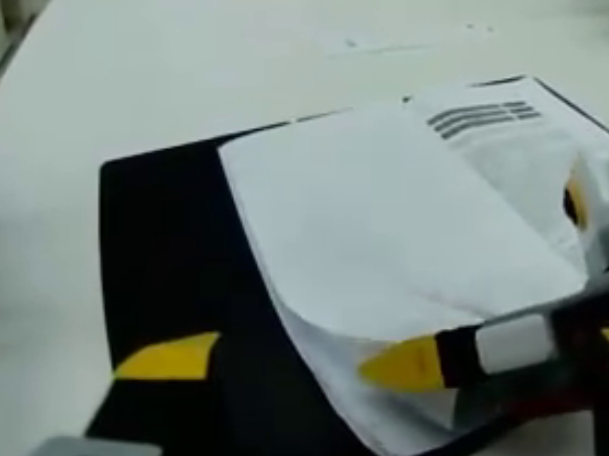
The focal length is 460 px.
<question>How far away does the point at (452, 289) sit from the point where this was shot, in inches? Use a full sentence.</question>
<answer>In this image, the depth of the point at (452, 289) is roughly 11.0 inches.</answer>
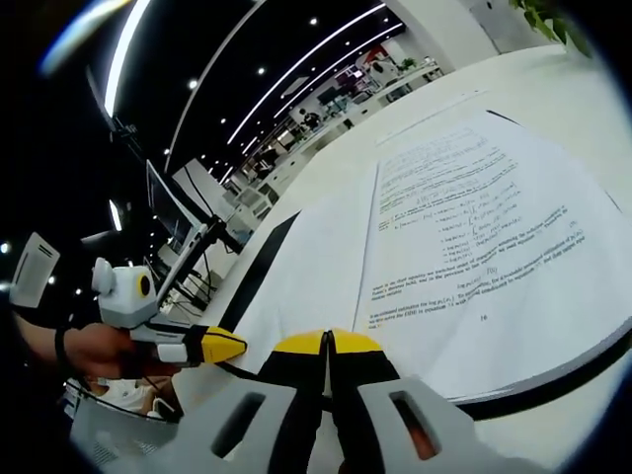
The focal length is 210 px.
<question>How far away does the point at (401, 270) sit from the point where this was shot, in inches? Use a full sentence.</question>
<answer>In this image, the depth of the point at (401, 270) is roughly 4.9 inches.</answer>
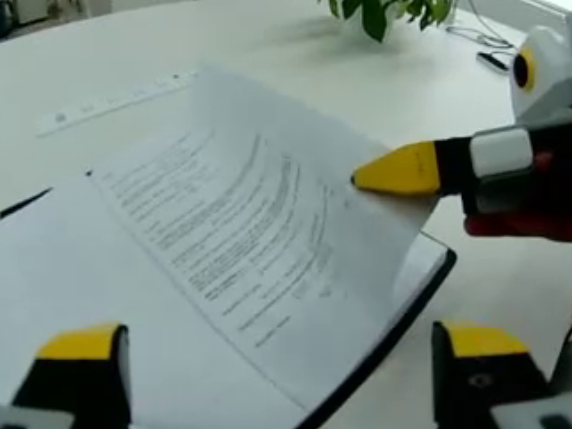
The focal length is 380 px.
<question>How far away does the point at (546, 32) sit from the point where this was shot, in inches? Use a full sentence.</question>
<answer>In this image, the depth of the point at (546, 32) is roughly 6.9 inches.</answer>
